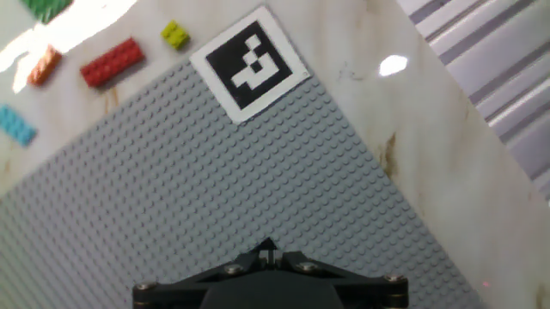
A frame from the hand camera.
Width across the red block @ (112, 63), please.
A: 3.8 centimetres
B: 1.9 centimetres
B: 1.9 centimetres
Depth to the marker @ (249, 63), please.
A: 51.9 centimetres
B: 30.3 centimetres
B: 30.3 centimetres
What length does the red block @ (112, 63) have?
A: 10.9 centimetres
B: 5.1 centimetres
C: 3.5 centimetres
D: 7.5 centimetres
B: 5.1 centimetres
